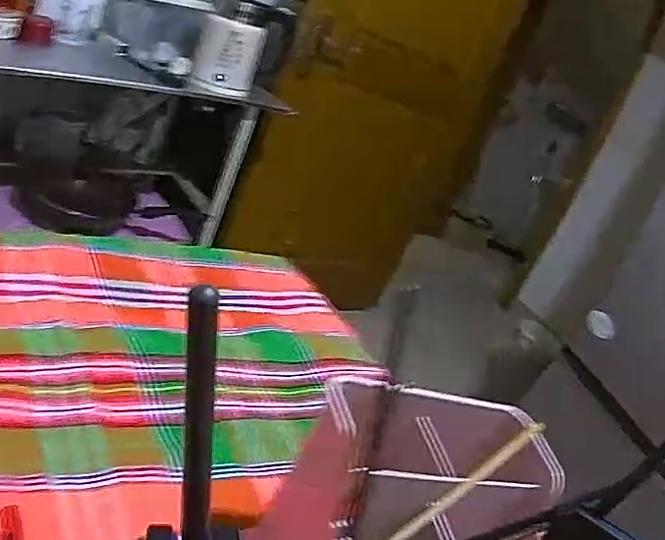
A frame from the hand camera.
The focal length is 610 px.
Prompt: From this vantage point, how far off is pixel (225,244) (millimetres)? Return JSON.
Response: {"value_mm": 1733}

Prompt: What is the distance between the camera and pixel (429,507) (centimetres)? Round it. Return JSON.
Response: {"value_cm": 31}

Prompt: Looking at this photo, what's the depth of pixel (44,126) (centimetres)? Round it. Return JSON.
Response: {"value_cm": 143}

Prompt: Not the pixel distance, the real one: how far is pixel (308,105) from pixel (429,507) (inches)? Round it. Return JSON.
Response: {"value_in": 57}

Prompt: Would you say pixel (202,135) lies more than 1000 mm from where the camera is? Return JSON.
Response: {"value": true}

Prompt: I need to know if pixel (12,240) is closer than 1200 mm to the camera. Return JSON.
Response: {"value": true}

